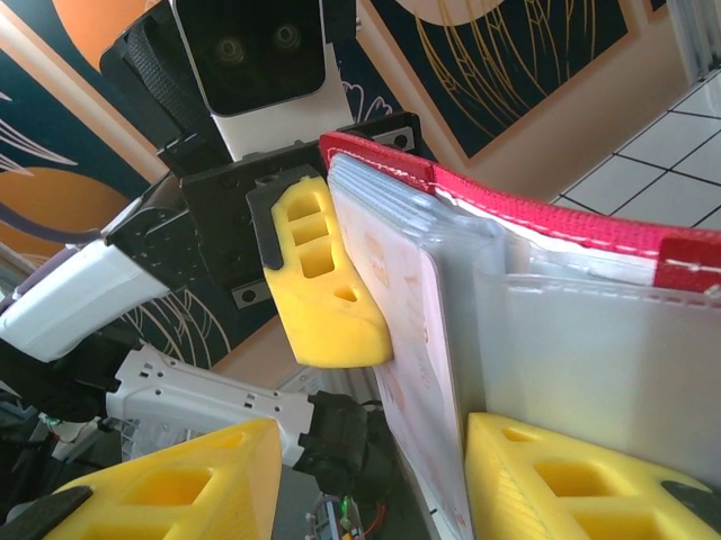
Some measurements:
Would you say the spot at (513, 314) sits under 1 inch away from the camera?
No
For this image, is the camera closer to the spot at (156, 104) or not, when compared with the pale credit card at pixel (423, 327)?
No
Quick one: depth of the spot at (259, 512)?
3.1 inches
Would you say the spot at (526, 483) lies more than 4.2 inches from where the camera is?
No
Who is nearer to the camera, the spot at (539, 268) or the spot at (269, 446)?
The spot at (539, 268)
How far is the spot at (464, 145) from me, looking through this camera?
28.0 inches
